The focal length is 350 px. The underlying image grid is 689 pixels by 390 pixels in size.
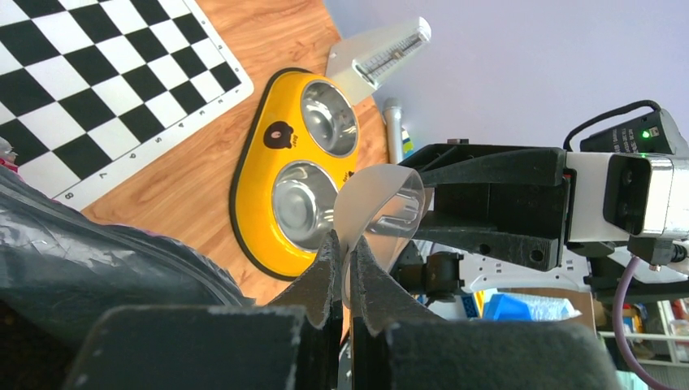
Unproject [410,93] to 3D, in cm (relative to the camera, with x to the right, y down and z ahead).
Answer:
(14.3, -24.9, 83.7)

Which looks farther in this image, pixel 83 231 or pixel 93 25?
pixel 93 25

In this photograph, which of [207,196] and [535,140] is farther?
[535,140]

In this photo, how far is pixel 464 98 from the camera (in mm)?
792

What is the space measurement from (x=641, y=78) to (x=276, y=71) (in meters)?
0.657

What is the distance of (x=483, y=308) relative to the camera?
97.6 centimetres

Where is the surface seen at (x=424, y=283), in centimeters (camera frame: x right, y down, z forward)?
(14.2, 16.5, 67.6)

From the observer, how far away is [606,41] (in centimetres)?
62.6

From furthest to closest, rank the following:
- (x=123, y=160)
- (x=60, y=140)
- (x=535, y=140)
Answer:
(x=535, y=140)
(x=123, y=160)
(x=60, y=140)

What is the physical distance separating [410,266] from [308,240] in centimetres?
26.2

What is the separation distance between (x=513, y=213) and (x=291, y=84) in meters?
0.431

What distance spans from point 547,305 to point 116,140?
40.24 inches

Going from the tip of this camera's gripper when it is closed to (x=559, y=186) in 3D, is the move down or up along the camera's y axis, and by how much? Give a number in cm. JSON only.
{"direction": "up", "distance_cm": 2.5}

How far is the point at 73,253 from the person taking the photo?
0.118 m

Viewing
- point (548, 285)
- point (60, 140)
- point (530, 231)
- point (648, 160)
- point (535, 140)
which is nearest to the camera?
point (648, 160)

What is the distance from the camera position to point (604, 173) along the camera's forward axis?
8.11 inches

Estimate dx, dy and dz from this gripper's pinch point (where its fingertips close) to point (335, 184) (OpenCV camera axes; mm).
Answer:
(-24, -40, 426)

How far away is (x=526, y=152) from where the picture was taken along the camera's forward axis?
21.4cm

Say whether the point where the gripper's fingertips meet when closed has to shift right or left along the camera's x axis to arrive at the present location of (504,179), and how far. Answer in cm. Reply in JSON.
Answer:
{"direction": "right", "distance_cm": 9.9}

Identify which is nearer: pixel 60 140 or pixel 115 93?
pixel 60 140

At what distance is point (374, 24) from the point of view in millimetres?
782

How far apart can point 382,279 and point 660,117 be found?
0.259 m

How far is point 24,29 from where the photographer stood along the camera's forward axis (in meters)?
0.338

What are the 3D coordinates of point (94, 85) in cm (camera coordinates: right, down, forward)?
(-27.7, -12.2, 37.5)

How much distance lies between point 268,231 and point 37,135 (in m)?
0.256

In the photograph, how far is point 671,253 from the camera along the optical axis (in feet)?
0.587

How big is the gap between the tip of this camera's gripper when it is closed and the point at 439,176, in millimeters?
105
